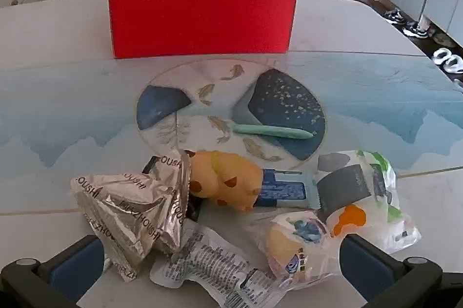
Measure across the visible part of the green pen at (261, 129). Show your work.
Physical span ≈ 9.7 cm
Endpoints: (232, 127), (312, 135)
Span in the image = √((312 − 232)² + (135 − 127)²) = 80 px
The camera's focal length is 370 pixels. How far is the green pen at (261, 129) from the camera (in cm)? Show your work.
Depth = focal length × physical span ÷ span in the image = 370 × 9.7 ÷ 80 = 44.9 cm
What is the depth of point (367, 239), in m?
0.297
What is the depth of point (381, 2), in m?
2.884
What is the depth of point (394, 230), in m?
0.297
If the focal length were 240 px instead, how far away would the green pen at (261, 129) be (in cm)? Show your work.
Depth = focal length × physical span ÷ span in the image = 240 × 9.7 ÷ 80 = 29.1 cm
